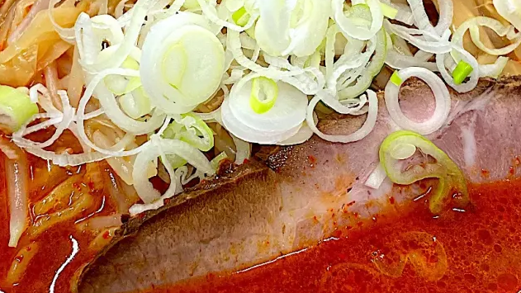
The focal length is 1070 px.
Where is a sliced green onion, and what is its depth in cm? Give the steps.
Position in the image: (424, 168)
Endpoints: (385, 139), (468, 202)
Size in the image = sqrt((468 - 385)**2 + (202 - 139)**2) = 104 px
Physical size ~ 2.3 cm
Depth = focal length * physical size / size in the image = 1070 * 2.3 / 104 = 23.7 cm
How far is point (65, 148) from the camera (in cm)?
25.2
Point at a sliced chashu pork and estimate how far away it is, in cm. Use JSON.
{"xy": [338, 186], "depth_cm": 24.0}
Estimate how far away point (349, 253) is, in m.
0.236
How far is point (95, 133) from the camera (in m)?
0.248
